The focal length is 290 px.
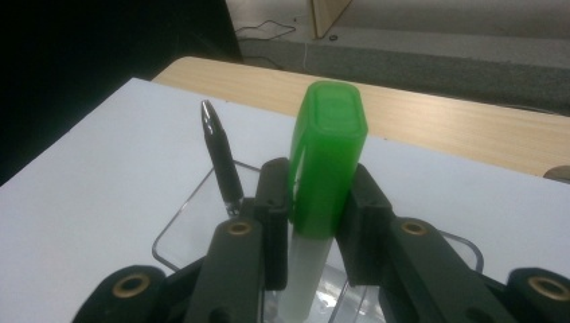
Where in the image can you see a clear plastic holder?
(176, 228)

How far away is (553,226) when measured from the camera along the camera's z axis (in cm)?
20.1

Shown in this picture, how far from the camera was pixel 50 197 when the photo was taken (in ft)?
1.065

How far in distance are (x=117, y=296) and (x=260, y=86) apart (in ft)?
1.241

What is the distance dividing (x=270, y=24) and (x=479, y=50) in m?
1.209

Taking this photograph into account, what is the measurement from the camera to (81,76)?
39.37 inches

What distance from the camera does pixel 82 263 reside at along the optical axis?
0.261 m

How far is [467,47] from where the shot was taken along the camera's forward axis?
139.7 centimetres

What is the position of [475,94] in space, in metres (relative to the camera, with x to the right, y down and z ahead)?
(0.796, -0.278, 1.212)

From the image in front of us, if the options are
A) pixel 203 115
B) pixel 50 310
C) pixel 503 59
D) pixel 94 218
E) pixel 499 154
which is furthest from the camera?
pixel 503 59

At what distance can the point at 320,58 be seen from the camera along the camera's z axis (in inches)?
63.94

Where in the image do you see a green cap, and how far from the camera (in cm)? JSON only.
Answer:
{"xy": [327, 155], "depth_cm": 7.3}

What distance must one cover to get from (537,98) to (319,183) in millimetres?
1454

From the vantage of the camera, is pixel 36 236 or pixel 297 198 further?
pixel 36 236

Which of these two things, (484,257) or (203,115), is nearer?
(203,115)

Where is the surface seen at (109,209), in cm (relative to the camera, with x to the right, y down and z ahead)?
(-17.8, 4.9, 29.6)

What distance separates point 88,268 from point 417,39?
5.569 feet

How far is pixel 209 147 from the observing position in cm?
14.7

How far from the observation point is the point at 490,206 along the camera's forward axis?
0.716 ft

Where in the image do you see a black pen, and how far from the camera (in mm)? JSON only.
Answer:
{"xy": [222, 155], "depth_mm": 148}
